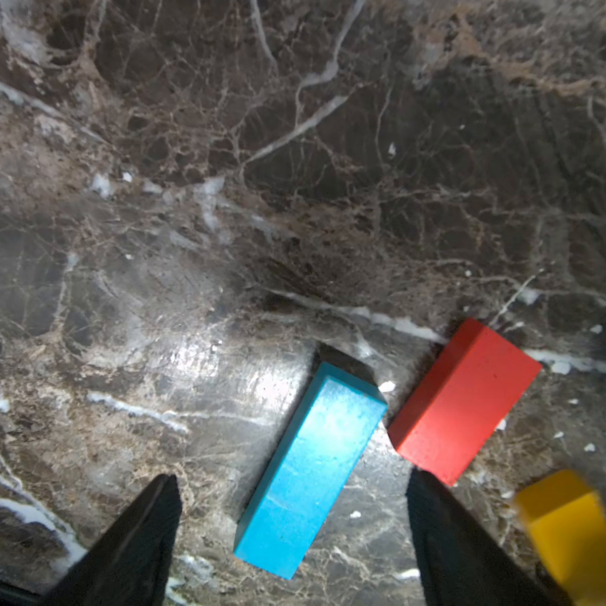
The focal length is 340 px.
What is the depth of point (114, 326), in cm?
14.6
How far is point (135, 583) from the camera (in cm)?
7.3
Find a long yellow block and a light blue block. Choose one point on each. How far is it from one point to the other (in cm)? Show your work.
Long yellow block: pixel (560, 508), depth ≈ 14.9 cm
Light blue block: pixel (342, 409), depth ≈ 13.8 cm
Gap in the image plane ≈ 10.7 cm
Depth gap = 14.9 - 13.8 = 1.1 cm
Straight-line distance = √(gap in the image plane² + depth gap²) = √(10.7² + 1.1²) = 10.8 cm
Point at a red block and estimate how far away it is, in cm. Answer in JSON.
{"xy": [480, 377], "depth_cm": 13.4}
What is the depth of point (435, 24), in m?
0.125
